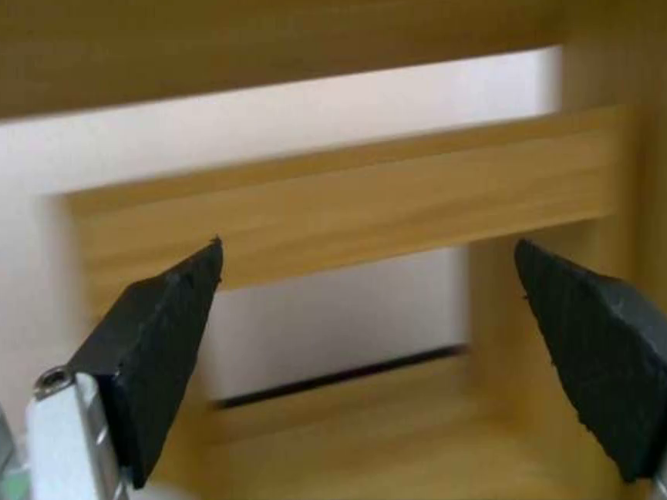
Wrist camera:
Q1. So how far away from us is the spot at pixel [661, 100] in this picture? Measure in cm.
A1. 41.9

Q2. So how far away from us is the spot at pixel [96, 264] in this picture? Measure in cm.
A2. 35.7

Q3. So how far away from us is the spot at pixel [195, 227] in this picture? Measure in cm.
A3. 36.6

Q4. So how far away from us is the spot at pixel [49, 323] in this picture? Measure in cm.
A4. 80.8

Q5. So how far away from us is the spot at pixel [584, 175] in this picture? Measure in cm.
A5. 43.0

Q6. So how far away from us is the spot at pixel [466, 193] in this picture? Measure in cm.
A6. 41.0

